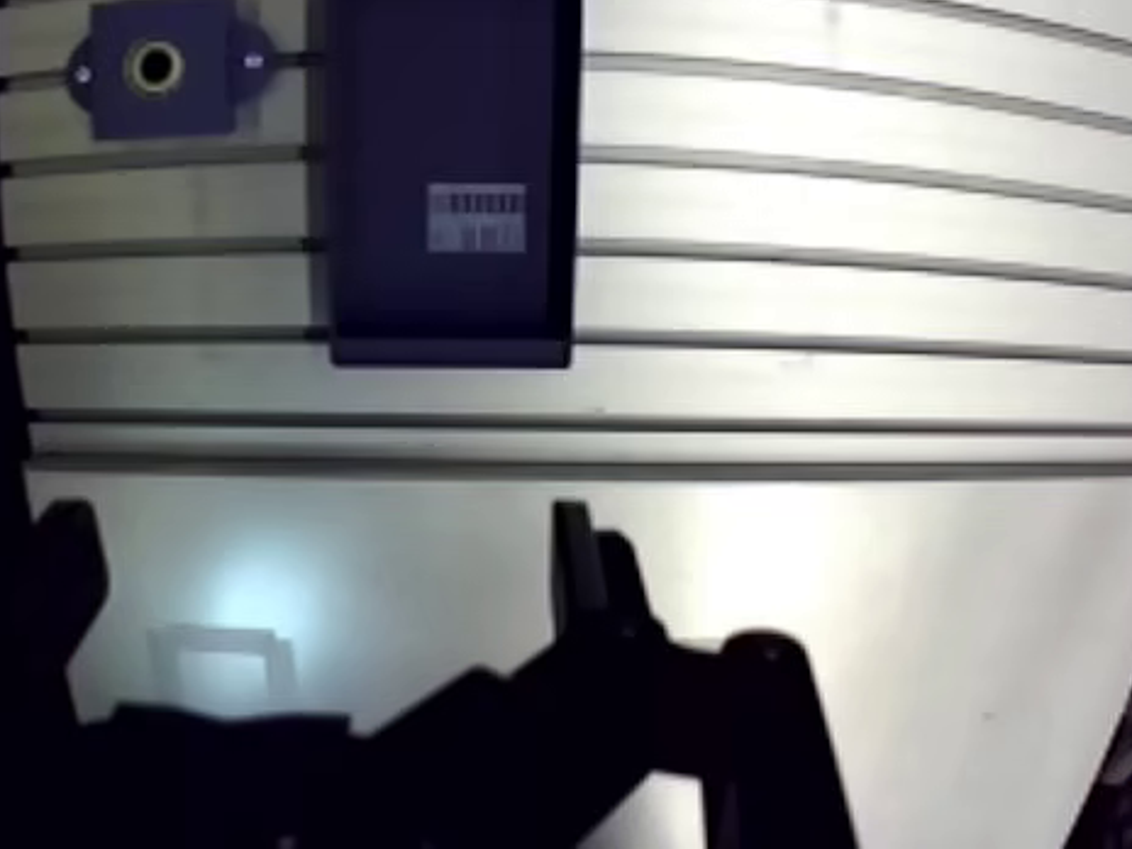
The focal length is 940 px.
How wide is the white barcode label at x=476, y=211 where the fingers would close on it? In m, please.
Roughly 0.050 m.
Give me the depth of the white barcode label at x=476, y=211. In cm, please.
Roughly 48.0 cm.
